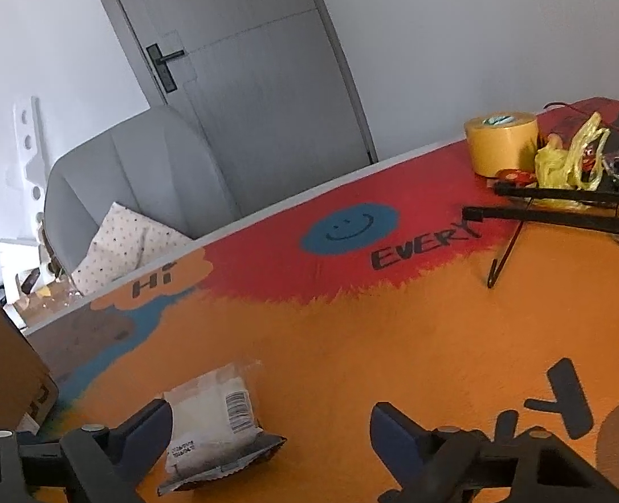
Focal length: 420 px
### For the point at (223, 162) and the point at (432, 40), whose distance to the camera is larger?
[A] the point at (432, 40)
[B] the point at (223, 162)
B

### So which is further, the point at (364, 211) or the point at (34, 142)?
[A] the point at (34, 142)
[B] the point at (364, 211)
A

### Taking depth into account, what's the distance between the point at (34, 142) and the point at (432, 40)?
[A] 158.9 cm
[B] 479.0 cm
[C] 275.9 cm
[D] 91.6 cm
A

### Of the two, the point at (173, 327) and the point at (556, 425), which is closest to the camera?
[A] the point at (556, 425)
[B] the point at (173, 327)
A

### Range to the point at (196, 454)?
[A] 18.8 cm
[B] 40.8 cm
A

### Calculate the distance from the point at (223, 162) to the point at (173, 327).
[A] 425.4 cm
[B] 98.7 cm
[C] 261.4 cm
[D] 160.6 cm
D

### How much distance lies between the point at (556, 425) and the point at (364, 211), point to point?
[A] 88.1 cm
[B] 50.3 cm
[C] 28.8 cm
[D] 154.0 cm
C

